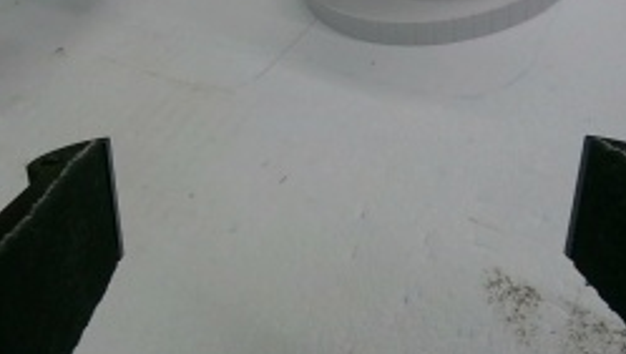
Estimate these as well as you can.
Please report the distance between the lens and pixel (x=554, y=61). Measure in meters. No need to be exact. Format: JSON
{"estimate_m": 0.27}
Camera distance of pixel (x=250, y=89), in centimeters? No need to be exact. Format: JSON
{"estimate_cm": 30}
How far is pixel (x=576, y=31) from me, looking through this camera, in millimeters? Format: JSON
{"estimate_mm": 280}
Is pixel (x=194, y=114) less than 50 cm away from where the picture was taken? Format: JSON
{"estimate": true}
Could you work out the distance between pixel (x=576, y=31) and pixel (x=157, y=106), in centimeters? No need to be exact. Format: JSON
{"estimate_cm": 23}
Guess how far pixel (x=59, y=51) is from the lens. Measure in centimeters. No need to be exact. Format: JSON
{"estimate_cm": 37}
